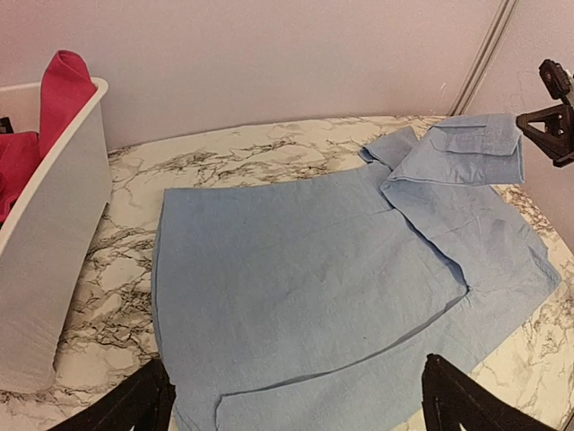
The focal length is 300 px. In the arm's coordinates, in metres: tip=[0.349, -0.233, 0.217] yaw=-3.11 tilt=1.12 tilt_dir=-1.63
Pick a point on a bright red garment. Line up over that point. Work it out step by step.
Bright red garment: at (68, 89)
Spot straight below the gripper: (257, 412)
Offset right in the image ~ -0.239 m
Offset up in the image ~ 0.248 m
Image right, in the arm's axes = (cos(yaw), sin(yaw)) = (cos(-3.11), sin(-3.11)) = (-1.000, -0.032)
Image up, in the arm's axes = (-sin(yaw), cos(yaw)) = (0.032, -1.000)
Move = offset right * image right + offset up * image up = -0.239 * (-1.000, -0.032) + 0.248 * (0.032, -1.000) = (0.247, -0.240) m
Goal = tip + move = (0.349, -0.233) + (0.247, -0.240) = (0.596, -0.473) m
Distance to move = sqrt(0.247**2 + (-0.240)**2) = 0.344 m
Lined up already (within 0.02 m)? 0.344 >= 0.02, so no
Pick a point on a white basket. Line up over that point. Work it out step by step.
White basket: at (47, 233)
Spot straight below the gripper: (257, 412)
Offset right in the image ~ -0.204 m
Offset up in the image ~ 0.106 m
Image right, in the arm's axes = (cos(yaw), sin(yaw)) = (cos(-3.11), sin(-3.11)) = (-1.000, -0.032)
Image up, in the arm's axes = (-sin(yaw), cos(yaw)) = (0.032, -1.000)
Move = offset right * image right + offset up * image up = -0.204 * (-1.000, -0.032) + 0.106 * (0.032, -1.000) = (0.207, -0.099) m
Goal = tip + move = (0.349, -0.233) + (0.207, -0.099) = (0.556, -0.332) m
Distance to move = sqrt(0.207**2 + (-0.099)**2) = 0.229 m
Lined up already (within 0.02 m)? 0.229 >= 0.02, so no
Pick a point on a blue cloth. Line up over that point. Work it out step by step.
Blue cloth: at (308, 295)
Spot straight below the gripper: (257, 412)
Offset right in the image ~ 0.053 m
Offset up in the image ~ 0.131 m
Image right, in the arm's axes = (cos(yaw), sin(yaw)) = (cos(-3.11), sin(-3.11)) = (-1.000, -0.032)
Image up, in the arm's axes = (-sin(yaw), cos(yaw)) = (0.032, -1.000)
Move = offset right * image right + offset up * image up = 0.053 * (-1.000, -0.032) + 0.131 * (0.032, -1.000) = (-0.049, -0.133) m
Goal = tip + move = (0.349, -0.233) + (-0.049, -0.133) = (0.300, -0.366) m
Distance to move = sqrt((-0.049)**2 + (-0.133)**2) = 0.142 m
Lined up already (within 0.02 m)? 0.142 >= 0.02, so no
